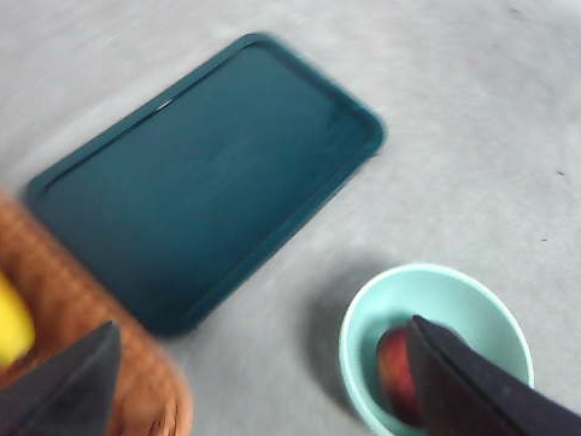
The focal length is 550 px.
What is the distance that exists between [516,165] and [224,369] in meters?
0.309

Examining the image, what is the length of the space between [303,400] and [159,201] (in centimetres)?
17.6

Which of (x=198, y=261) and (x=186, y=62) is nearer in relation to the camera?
(x=198, y=261)

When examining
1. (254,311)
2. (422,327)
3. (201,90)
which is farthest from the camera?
(201,90)

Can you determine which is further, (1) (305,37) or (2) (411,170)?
(1) (305,37)

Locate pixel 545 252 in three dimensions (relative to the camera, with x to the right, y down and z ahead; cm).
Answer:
(20.5, 2.7, 45.5)

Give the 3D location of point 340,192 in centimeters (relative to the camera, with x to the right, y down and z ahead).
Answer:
(4.1, -2.1, 44.5)

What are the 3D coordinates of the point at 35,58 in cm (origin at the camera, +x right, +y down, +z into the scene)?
(-21.6, -13.6, 45.3)

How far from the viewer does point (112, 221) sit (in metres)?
0.395

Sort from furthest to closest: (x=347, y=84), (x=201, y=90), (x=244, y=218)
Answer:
1. (x=347, y=84)
2. (x=201, y=90)
3. (x=244, y=218)

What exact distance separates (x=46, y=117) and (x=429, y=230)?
0.320 m

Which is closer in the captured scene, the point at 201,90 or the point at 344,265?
the point at 344,265

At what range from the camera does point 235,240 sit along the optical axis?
1.331 ft

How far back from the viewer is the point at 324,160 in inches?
17.82

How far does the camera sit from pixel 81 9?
1.598ft

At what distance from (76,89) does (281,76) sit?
0.176 m

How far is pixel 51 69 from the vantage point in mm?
452

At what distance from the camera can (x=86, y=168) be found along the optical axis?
16.22 inches

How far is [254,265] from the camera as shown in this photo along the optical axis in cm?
39.8

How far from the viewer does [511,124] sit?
0.511m

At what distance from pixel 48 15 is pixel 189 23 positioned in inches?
4.91

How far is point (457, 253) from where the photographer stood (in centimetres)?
44.0

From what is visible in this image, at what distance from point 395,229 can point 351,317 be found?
0.115 metres
